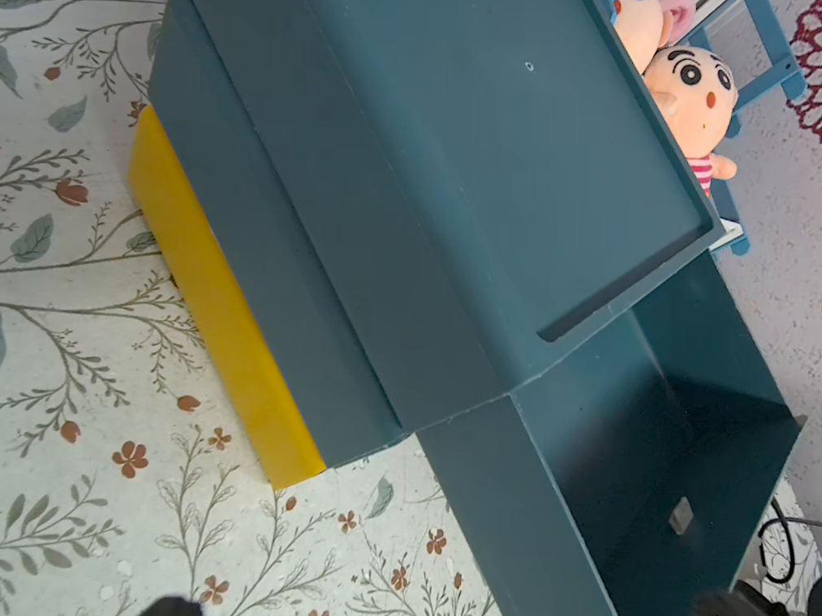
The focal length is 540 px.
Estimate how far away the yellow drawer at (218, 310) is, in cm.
27.3
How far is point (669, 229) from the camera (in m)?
0.26
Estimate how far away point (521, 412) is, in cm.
17.1
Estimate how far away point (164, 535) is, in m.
0.28
